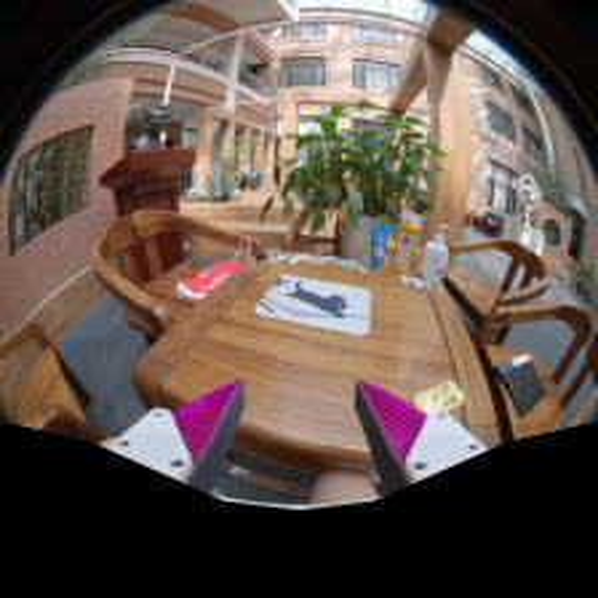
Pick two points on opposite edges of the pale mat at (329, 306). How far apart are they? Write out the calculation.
Real size ≈ 26.2 cm
Edge pixels: (265, 295), (370, 313)
Size in pixels = sqrt((370 - 265)^2 + (313 - 295)^2) = 107 px
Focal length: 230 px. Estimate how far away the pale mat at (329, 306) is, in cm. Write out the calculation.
Distance from the camera = focal length * real size / size in pixels = 230 * 26.2 / 107 = 56.3 cm
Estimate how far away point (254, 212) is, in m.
2.33
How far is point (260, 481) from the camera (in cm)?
57.2
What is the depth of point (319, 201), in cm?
119.5
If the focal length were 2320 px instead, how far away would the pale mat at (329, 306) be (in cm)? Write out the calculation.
Distance from the camera = focal length * real size / size in pixels = 2320 * 26.2 / 107 = 568.1 cm
